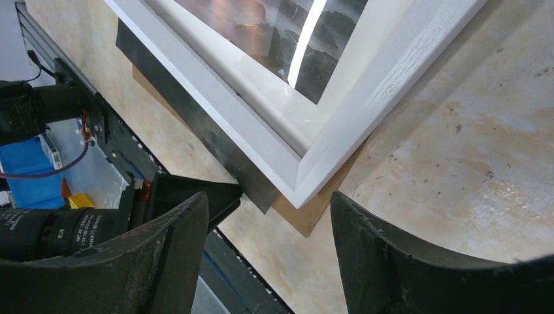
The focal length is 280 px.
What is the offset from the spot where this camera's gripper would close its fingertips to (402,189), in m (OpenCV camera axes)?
(0.086, 0.000, 0.037)

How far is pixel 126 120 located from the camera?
43.8 cm

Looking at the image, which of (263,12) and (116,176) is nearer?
(263,12)

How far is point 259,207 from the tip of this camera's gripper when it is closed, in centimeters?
14.4

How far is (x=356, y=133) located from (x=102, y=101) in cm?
46.4

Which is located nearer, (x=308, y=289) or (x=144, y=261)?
(x=144, y=261)

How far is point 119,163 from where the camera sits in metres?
0.50

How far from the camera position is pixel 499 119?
14.1 cm

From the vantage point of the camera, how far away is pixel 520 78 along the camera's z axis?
131 mm

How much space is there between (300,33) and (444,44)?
93mm

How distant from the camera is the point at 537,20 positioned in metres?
0.12

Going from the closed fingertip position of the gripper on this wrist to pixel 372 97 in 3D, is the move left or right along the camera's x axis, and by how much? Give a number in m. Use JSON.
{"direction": "right", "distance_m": 0.054}

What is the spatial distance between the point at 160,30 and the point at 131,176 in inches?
11.63

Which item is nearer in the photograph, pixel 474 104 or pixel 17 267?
pixel 17 267

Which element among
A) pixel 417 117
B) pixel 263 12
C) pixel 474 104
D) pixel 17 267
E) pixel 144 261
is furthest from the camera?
pixel 263 12

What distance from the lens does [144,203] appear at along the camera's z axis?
9.55 inches

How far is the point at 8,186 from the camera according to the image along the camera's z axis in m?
0.81

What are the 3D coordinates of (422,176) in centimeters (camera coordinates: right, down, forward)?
(9.0, 1.1, 17.5)

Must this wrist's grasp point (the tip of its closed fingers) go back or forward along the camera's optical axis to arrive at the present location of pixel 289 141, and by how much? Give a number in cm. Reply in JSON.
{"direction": "forward", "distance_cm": 8.2}

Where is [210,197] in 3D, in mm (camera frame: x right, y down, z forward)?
(-62, 36, 262)

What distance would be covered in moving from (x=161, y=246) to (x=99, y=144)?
54.4 centimetres

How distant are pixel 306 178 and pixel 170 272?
12.0cm

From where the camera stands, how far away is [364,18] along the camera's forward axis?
0.16 metres

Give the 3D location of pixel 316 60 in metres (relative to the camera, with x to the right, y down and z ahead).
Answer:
(0.027, -0.067, 0.192)

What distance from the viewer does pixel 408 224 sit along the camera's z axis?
0.19m

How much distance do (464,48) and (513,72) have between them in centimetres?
2.4

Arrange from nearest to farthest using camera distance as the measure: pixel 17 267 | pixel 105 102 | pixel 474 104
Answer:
pixel 17 267 < pixel 474 104 < pixel 105 102
